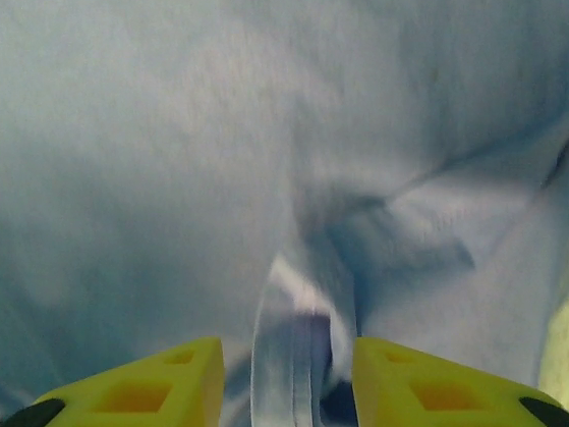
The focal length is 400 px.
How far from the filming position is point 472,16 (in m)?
0.154

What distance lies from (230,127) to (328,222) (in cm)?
6.8

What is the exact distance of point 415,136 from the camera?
0.164m

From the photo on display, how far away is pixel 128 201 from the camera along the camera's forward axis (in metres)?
0.226

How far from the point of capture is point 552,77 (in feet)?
0.475

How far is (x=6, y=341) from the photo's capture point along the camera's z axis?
10.65 inches

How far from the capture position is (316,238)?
18.2 cm

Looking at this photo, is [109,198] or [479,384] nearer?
[479,384]

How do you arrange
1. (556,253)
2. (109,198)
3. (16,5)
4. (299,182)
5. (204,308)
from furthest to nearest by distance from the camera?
(16,5), (109,198), (204,308), (299,182), (556,253)

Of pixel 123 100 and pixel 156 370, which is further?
pixel 123 100

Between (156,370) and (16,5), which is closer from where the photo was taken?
(156,370)

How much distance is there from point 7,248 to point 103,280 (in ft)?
0.301

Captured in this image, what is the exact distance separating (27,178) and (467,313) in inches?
10.63

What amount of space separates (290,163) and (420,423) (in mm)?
141

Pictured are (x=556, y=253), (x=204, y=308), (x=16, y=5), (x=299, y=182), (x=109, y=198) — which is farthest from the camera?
(x=16, y=5)

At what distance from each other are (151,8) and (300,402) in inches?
8.44

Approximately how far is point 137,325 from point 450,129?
0.190 meters

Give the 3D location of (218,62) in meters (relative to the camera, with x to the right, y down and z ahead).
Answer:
(-0.033, -0.076, 0.199)

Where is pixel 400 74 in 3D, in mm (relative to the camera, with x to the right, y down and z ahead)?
(48, -58, 165)

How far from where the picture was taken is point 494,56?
15.2cm

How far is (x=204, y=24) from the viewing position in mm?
201

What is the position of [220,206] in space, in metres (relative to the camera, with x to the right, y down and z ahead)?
(-0.033, -0.004, 0.202)

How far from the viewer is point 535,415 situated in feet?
0.195
